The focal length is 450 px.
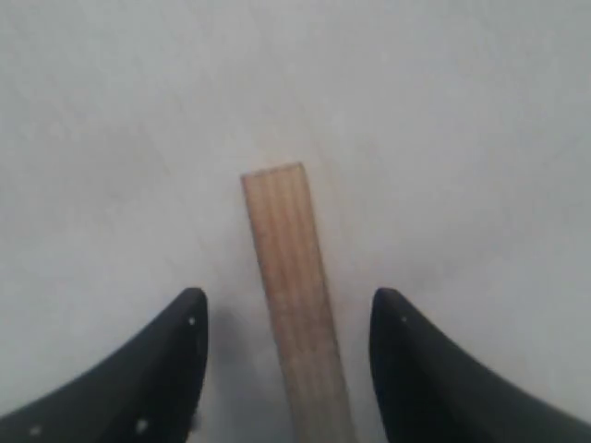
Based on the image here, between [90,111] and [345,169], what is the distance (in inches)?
2.83

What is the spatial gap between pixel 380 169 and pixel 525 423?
3.13 inches

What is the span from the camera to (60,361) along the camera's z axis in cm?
13.8

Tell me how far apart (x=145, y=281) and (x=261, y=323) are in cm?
3.7

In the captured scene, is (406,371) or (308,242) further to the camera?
(308,242)

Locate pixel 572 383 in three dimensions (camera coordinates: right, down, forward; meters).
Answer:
(0.091, 0.059, 0.149)

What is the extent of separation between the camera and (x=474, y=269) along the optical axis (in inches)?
5.48

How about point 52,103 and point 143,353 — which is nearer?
point 143,353

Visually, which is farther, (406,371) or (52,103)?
(52,103)

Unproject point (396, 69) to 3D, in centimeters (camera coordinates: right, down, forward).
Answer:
(2.8, -3.7, 12.5)

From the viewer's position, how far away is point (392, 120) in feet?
0.42

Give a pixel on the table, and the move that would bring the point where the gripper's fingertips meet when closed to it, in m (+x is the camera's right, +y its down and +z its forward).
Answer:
(480,111), offset (0.053, -0.058, 0.009)

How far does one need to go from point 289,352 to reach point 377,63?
89mm

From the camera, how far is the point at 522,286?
0.464 feet

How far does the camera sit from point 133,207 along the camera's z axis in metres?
0.13

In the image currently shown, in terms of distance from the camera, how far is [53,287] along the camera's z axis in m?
0.13

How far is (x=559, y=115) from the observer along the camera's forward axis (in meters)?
0.13

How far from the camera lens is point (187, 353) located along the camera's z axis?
96mm
